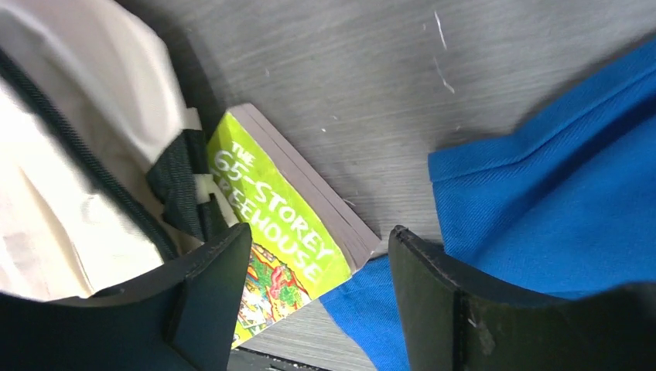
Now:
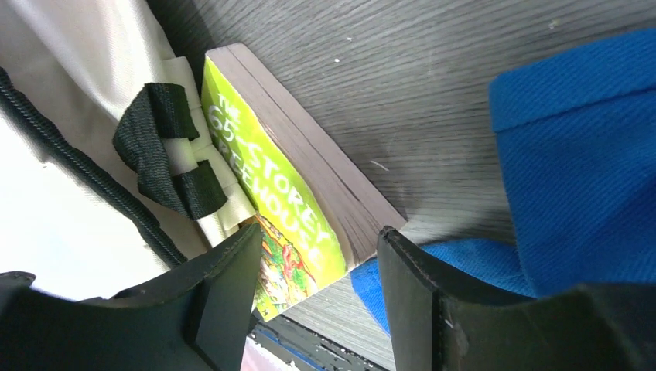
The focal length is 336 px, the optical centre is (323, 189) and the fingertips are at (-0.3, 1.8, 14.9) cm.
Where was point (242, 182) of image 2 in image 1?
[239, 215]
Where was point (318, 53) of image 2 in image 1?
[311, 123]
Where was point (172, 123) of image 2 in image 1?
[199, 161]
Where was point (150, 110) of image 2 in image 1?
[186, 150]
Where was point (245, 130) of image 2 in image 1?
[256, 171]
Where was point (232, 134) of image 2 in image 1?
[240, 174]
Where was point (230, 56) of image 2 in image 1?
[245, 114]
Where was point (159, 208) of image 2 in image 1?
[178, 234]
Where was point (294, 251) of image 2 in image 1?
[287, 271]
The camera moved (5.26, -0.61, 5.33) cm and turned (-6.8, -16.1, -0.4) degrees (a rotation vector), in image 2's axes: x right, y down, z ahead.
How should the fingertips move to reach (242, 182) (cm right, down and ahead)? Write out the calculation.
Same point in image 1: (239, 215)
Lens distortion: small
Without the rotation = (239, 215) rotated by (6.8, 16.1, 0.4) degrees = (335, 174)
Disparity in x = 335 - 242 = 93 px
Pixels from centre = 335 - 323 = 12 px
Depth = (focal length · move right - pixels from centre · move ahead) / disparity = (336 · 5.26 - 12 · 5.33) / 93 = (1767.36 - 63.96) / 93 = 1703.4 / 93 = 18.3 cm
Right of the camera = (x - centre x) · depth / focal length = (242 - 323) · 18.3 / 336 = -4.4 cm
Down from the camera = (y - centre y) · depth / focal length = (182 - 189) · 18.3 / 336 = -0.4 cm
Offset = (right, down, depth) - fingertips = (-4.4, -0.4, 18.3) - (-0.3, 1.8, 14.9) = (-4.1, -2.2, 3.4) cm
Is that point where the fingertips would close? no
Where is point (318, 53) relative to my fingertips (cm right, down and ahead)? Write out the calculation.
Same point in image 1: (311, 123)
Lens distortion: small
Without the rotation = (311, 123) rotated by (6.8, 16.1, 0.4) degrees = (409, 78)
Disparity in x = 409 - 318 = 91 px
Pixels from centre = 409 - 323 = 86 px
Depth = (focal length · move right - pixels from centre · move ahead) / disparity = (336 · 5.26 - 86 · 5.33) / 91 = (1767.36 - 458.38) / 91 = 1308.98 / 91 = 14.4 cm
Right of the camera = (x - centre x) · depth / focal length = (318 - 323) · 14.4 / 336 = -0.2 cm
Down from the camera = (y - centre y) · depth / focal length = (53 - 189) · 14.4 / 336 = -5.8 cm
Offset = (right, down, depth) - fingertips = (-0.2, -5.8, 14.4) - (-0.3, 1.8, 14.9) = (0.1, -7.6, -0.5) cm
Is that point where the fingertips would close? no
